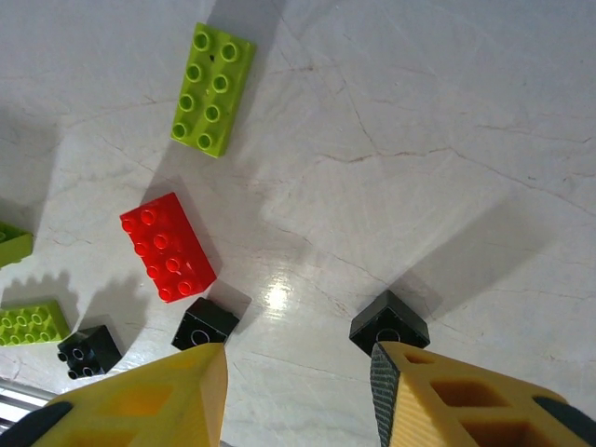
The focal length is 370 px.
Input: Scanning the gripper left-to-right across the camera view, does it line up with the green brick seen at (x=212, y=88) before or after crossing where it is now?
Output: Before.
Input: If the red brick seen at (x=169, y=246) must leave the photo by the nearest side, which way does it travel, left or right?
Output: Left.
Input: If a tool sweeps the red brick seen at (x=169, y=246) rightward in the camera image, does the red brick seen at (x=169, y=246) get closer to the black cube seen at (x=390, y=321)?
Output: Yes.
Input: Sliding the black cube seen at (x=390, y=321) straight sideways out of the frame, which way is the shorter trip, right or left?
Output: Right.
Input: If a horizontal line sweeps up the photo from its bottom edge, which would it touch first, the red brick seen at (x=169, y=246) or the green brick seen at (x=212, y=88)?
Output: The red brick.
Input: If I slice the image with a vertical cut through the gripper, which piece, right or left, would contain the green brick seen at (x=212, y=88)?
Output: Left.
